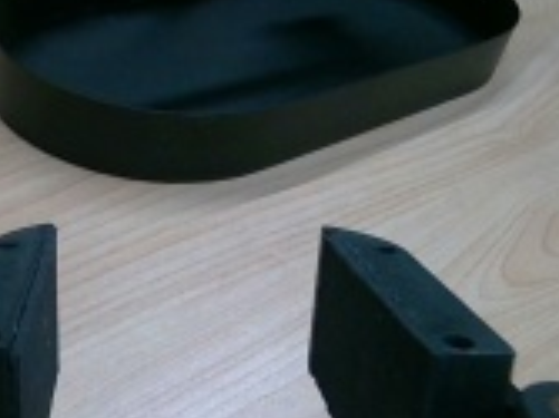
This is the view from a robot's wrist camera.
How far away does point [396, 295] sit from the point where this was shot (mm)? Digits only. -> 87
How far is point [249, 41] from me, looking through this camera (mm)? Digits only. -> 387
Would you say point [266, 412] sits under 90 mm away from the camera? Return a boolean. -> false
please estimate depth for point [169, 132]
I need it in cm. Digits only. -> 26.4
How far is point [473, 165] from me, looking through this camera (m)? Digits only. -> 0.339
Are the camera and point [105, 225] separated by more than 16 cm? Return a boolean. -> true
